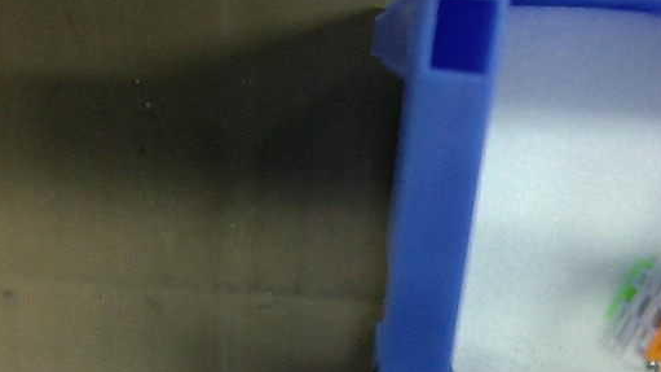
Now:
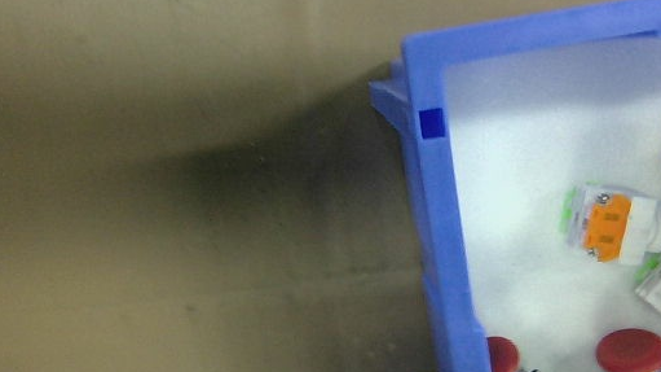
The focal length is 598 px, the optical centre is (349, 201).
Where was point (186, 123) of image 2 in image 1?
[40, 25]
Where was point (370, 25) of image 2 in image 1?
out of view
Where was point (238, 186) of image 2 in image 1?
[106, 135]
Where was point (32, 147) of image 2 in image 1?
out of view
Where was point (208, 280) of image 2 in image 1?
[41, 261]
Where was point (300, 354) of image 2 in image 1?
out of view
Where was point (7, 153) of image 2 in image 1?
out of view
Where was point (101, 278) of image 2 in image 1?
out of view
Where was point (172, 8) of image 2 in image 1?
out of view
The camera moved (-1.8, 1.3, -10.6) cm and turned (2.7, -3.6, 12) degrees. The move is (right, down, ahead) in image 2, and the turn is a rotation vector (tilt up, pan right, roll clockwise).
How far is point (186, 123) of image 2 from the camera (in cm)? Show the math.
Same point in image 1: (40, 25)
Lens distortion: small
With the camera's turn undone = (40, 25) rotated by (-2.7, 3.6, -12) degrees = (63, 121)
Disparity in x = 63 - 186 = -123 px
Pixels from centre = 63 - 349 = -286 px
Depth = (focal length * move right - pixels from centre * move ahead) / disparity = (598 * (-1.8) - (-286) * (-10.6)) / (-123) = (-1076.4 - 3031.6) / (-123) = -4108 / (-123) = 33.4 cm
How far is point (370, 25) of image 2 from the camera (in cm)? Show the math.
Same point in image 1: out of view, so can't triangulate
Depth by eye ≈ 32.6 cm
